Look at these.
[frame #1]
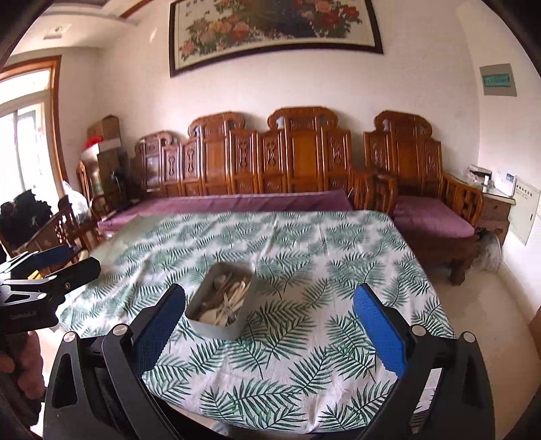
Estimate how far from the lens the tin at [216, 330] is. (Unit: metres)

0.37 m

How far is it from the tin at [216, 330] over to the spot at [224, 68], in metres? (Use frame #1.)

1.80 m

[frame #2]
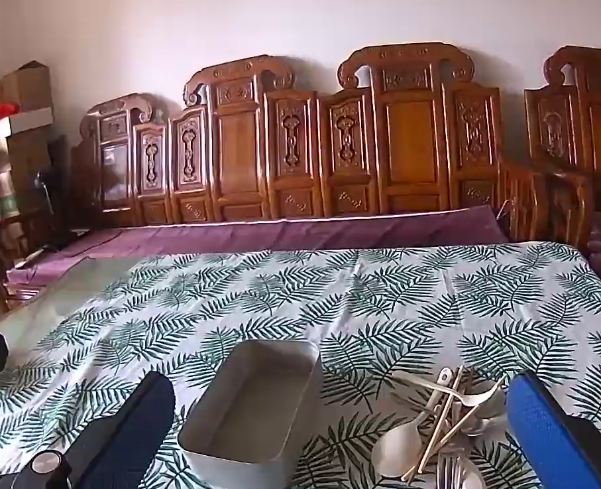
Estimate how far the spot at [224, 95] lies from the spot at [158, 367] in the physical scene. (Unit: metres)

1.35 m

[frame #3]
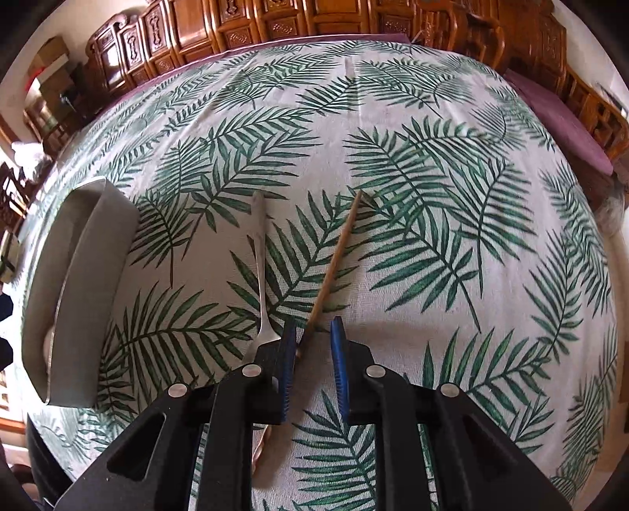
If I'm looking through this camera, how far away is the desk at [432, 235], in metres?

0.14 m

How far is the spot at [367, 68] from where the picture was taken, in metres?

0.25 m

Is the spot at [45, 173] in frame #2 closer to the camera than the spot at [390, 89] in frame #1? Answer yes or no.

No

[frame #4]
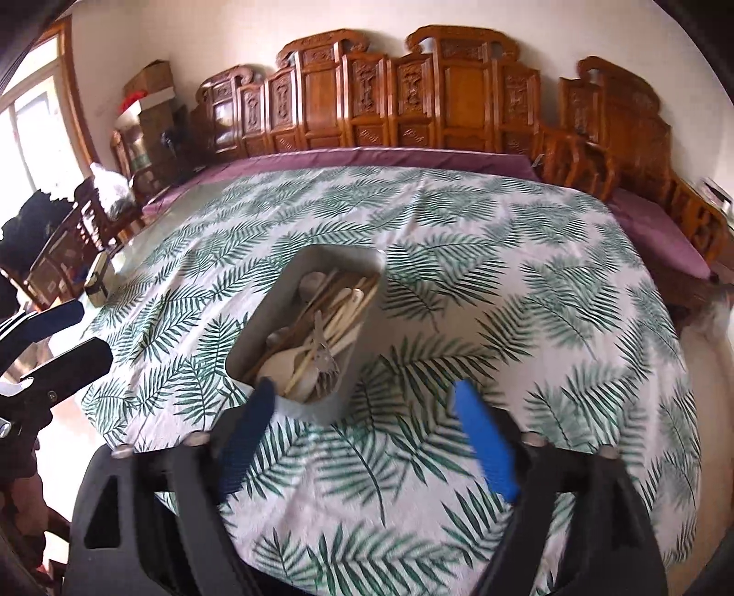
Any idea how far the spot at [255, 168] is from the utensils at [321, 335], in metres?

1.30 m

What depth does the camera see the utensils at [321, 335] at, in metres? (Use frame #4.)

0.31 m

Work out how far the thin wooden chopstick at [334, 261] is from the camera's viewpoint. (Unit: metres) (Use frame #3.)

0.14 m

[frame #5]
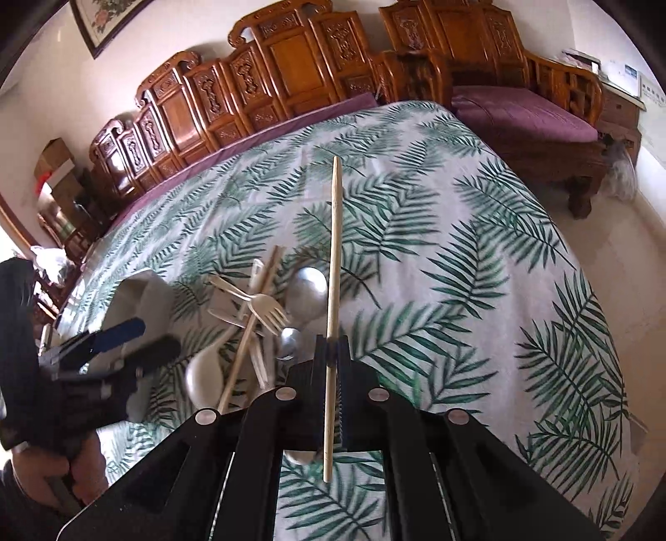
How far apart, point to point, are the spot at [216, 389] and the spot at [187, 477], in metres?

0.18 m

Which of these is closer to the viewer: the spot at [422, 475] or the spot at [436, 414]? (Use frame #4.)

The spot at [422, 475]

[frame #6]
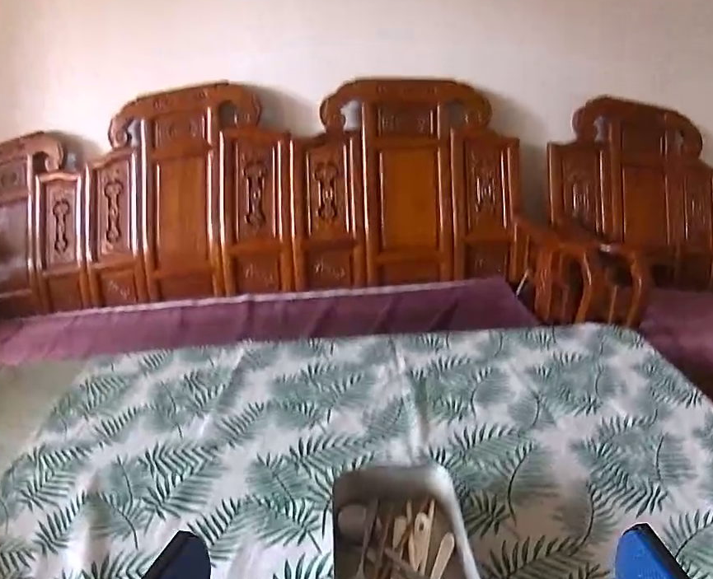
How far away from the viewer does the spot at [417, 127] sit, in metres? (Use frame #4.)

1.10 m

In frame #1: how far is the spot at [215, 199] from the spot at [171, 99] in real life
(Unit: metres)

1.08 m

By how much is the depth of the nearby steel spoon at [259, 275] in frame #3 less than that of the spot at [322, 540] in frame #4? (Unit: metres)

0.03 m

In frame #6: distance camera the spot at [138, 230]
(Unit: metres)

1.55 m

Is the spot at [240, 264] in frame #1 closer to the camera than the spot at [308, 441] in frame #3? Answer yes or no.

No

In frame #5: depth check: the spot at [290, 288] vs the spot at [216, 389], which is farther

The spot at [290, 288]

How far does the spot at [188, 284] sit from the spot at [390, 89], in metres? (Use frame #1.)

1.80 m

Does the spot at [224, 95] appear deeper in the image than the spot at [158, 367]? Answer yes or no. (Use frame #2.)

Yes

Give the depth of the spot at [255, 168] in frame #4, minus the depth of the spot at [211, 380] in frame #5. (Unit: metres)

1.03 m

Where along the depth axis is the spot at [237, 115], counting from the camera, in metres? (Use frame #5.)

1.04 m

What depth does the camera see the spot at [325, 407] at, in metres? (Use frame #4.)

0.23 m

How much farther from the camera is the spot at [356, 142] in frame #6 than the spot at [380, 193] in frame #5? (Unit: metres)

1.22 m

